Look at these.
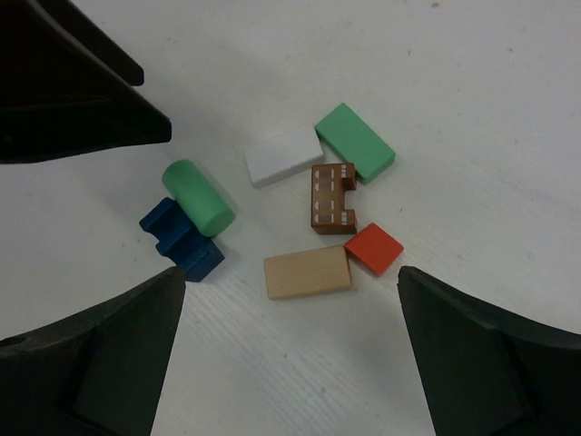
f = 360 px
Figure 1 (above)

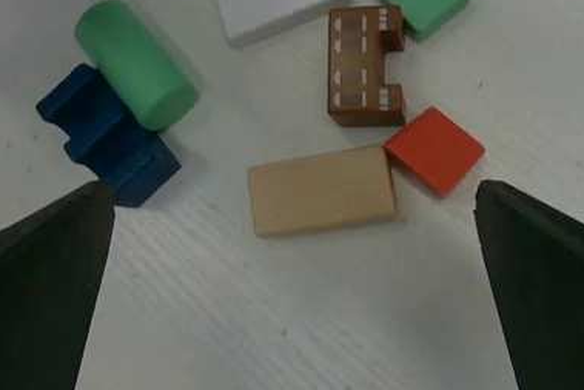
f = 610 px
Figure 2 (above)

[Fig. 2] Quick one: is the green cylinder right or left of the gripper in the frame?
left

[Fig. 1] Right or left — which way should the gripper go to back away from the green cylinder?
right

